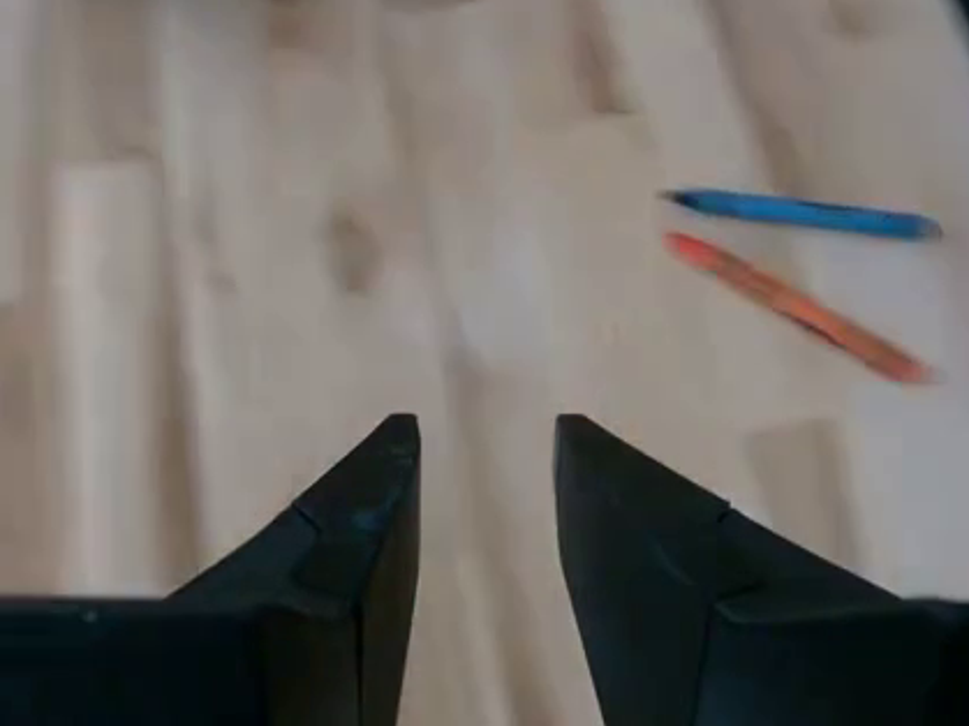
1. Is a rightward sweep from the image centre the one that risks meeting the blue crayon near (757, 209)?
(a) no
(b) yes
b
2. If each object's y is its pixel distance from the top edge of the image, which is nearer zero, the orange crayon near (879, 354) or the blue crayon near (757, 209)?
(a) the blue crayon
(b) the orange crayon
a
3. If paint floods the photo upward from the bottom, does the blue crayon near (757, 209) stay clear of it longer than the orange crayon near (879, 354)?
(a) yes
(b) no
a
